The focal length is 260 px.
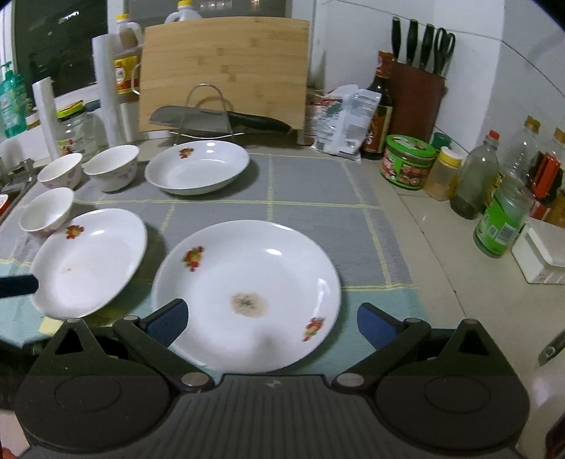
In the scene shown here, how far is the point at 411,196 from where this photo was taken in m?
0.432

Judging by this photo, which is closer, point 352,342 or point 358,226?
point 352,342

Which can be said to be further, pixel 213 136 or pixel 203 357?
pixel 213 136

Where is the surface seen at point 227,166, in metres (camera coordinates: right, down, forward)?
(-0.087, -0.137, 0.460)

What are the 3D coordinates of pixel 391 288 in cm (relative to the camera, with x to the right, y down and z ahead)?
(13.7, 5.5, 28.3)

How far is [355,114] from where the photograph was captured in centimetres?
46.0

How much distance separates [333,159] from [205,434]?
53.9cm

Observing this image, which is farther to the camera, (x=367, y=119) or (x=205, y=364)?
(x=367, y=119)

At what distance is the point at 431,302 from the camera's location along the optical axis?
0.267m

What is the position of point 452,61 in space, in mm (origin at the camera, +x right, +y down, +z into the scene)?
(375, -379, 357)

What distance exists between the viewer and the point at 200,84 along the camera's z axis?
1.446ft

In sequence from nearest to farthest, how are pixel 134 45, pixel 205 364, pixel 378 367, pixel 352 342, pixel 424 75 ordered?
pixel 378 367 < pixel 205 364 < pixel 352 342 < pixel 424 75 < pixel 134 45

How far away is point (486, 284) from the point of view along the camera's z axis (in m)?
0.285

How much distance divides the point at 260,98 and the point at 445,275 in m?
0.454

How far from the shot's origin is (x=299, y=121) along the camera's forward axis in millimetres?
492

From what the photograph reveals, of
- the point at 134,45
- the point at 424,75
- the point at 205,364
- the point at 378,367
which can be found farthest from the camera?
the point at 134,45

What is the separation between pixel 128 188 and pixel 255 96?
302 mm

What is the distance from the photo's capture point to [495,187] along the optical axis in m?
0.352

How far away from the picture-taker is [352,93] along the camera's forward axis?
0.443 metres

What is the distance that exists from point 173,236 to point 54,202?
0.242 metres

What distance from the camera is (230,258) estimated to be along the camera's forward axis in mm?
293

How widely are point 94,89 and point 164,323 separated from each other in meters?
0.828

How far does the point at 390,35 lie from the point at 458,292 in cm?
56.3
